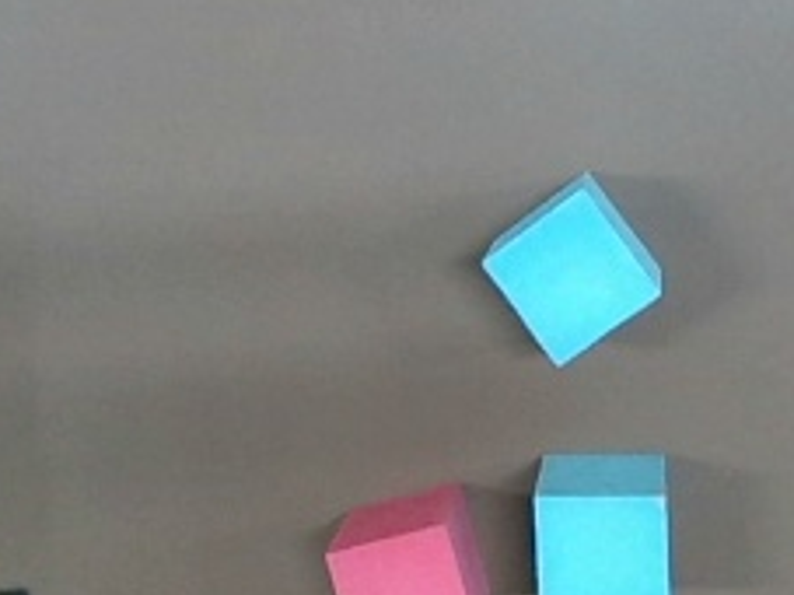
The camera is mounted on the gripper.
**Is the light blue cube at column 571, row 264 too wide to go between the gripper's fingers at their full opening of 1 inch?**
yep

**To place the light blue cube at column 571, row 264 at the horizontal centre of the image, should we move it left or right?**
left

